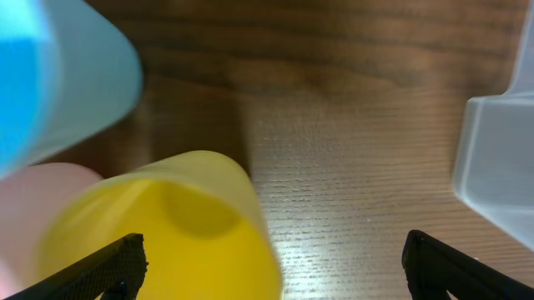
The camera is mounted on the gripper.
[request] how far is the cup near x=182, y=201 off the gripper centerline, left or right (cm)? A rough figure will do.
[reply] Left 5 cm
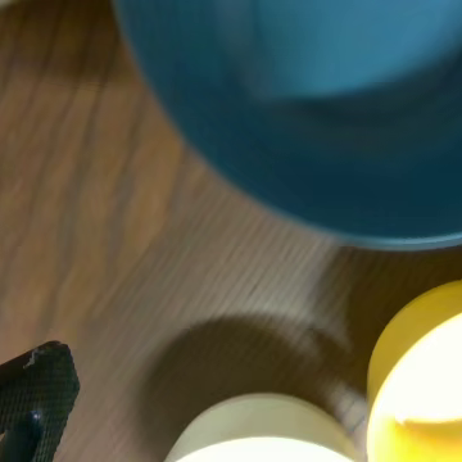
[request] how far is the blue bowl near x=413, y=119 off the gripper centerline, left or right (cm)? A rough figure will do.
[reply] Right 6 cm
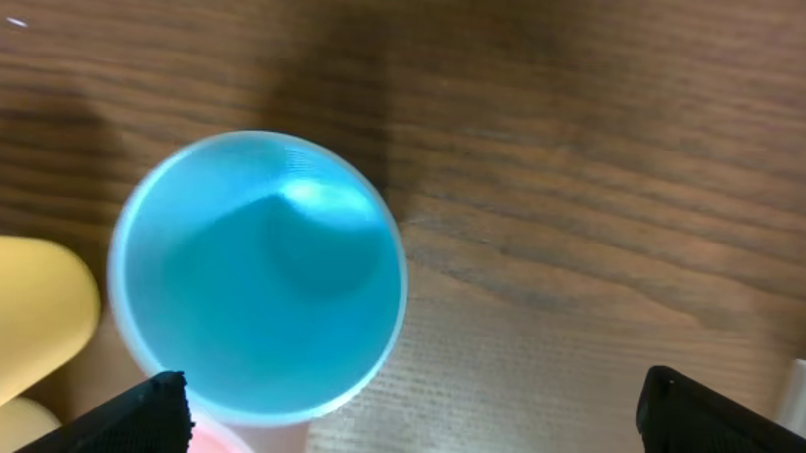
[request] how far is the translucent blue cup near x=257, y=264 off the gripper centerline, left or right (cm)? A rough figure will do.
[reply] Left 6 cm
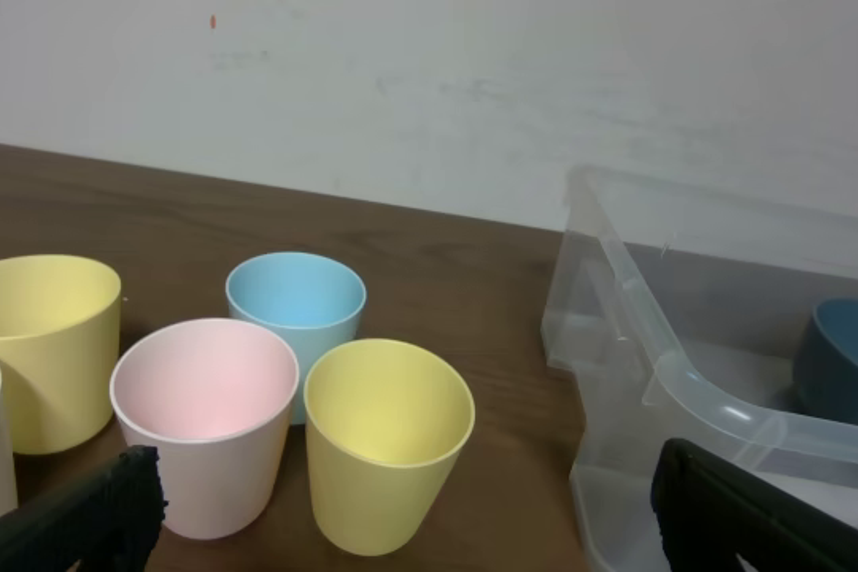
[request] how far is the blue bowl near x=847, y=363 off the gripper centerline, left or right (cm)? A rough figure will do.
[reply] Right 29 cm
